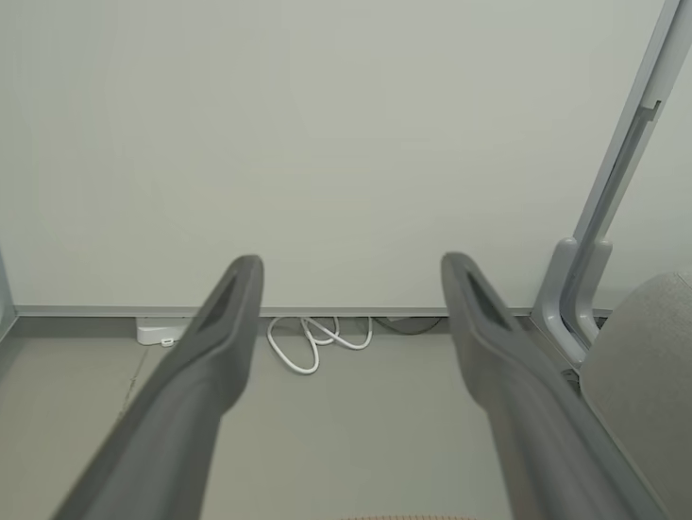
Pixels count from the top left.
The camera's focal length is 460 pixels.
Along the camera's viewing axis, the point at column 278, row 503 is 60.7 centimetres out.
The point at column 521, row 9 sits 61.0 centimetres from the camera.
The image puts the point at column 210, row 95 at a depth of 61.8 centimetres.
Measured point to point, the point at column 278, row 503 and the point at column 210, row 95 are 54.4 centimetres apart.
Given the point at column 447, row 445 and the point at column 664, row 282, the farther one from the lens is the point at column 447, row 445.
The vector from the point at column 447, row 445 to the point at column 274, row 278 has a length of 38.3 centimetres.
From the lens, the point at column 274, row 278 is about 78.6 centimetres away.
